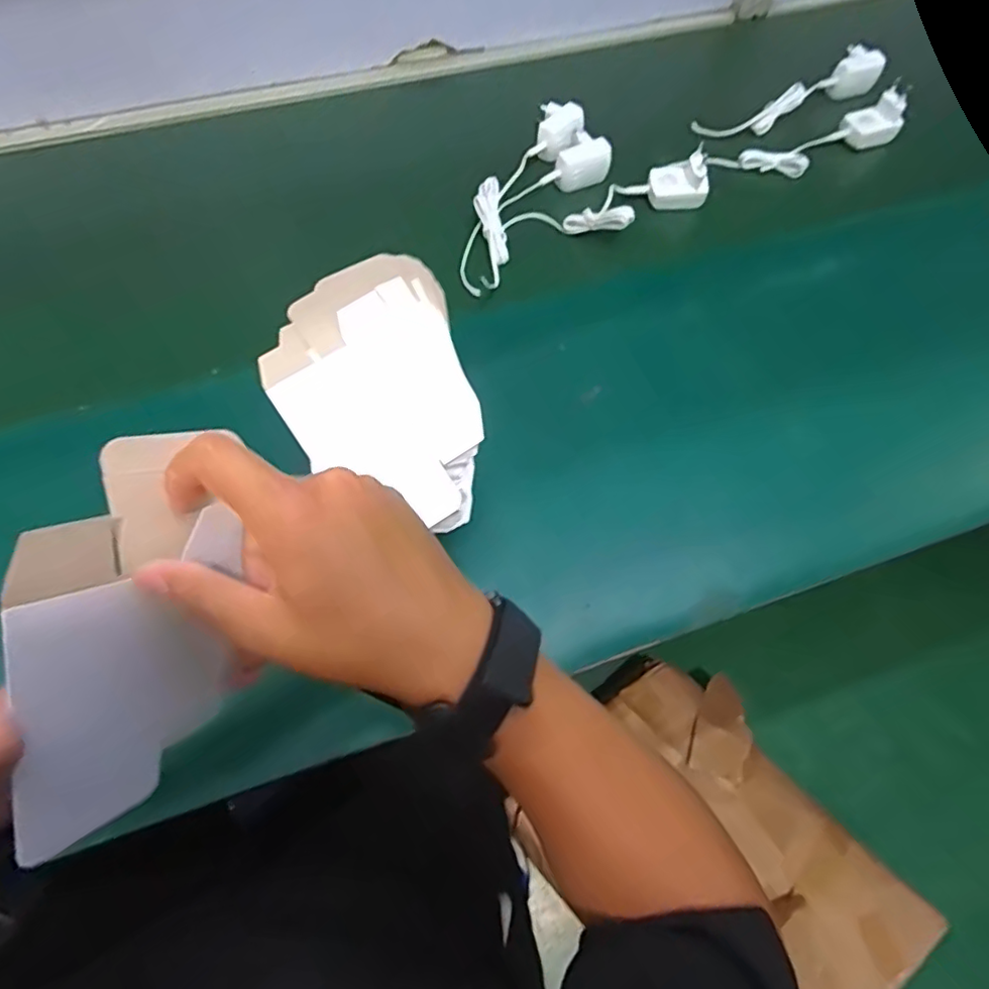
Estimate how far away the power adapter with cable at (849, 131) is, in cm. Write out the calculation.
Edges: (709, 167), (906, 92)
Actual size ≈ 24.0 cm
Apparent size = √((906 - 709)² + (167 - 92)²) = 211 px
Focal length ≈ 590 px
Depth = focal length × actual size / apparent size = 590 × 24.0 / 211 = 67.1 cm
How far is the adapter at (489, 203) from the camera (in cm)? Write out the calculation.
Edges: (572, 101), (466, 289)
Actual size ≈ 23.0 cm
Apparent size = √((572 - 466)² + (289 - 101)²) = 216 px
Depth = focal length × actual size / apparent size = 590 × 23.0 / 216 = 62.8 cm
